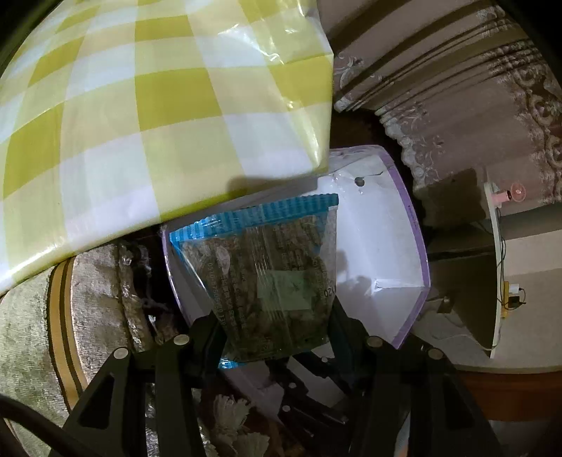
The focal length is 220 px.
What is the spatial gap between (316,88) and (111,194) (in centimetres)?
17.7

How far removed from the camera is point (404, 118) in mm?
1098

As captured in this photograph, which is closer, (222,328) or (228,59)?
(222,328)

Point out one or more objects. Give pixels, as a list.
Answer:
- beige fringed cloth (42,316)

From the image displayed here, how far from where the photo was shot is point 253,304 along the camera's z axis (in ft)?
0.294

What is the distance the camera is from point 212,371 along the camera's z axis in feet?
0.239

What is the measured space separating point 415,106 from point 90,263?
1607 millimetres

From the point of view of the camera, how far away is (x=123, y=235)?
0.107m

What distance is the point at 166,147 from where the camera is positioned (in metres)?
0.110

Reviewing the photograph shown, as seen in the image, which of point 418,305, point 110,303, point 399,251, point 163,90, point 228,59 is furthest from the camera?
point 399,251

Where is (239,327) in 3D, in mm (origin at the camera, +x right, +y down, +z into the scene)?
(-16, 38, 91)

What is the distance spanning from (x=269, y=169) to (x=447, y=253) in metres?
1.288

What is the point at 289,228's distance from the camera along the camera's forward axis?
0.285ft

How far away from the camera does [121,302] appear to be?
0.279ft

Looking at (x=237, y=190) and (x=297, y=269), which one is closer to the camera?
(x=297, y=269)

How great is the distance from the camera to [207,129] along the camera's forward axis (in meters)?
0.123

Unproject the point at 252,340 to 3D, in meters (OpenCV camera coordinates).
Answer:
(-0.011, 0.045, 0.093)

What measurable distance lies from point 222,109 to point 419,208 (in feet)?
5.347
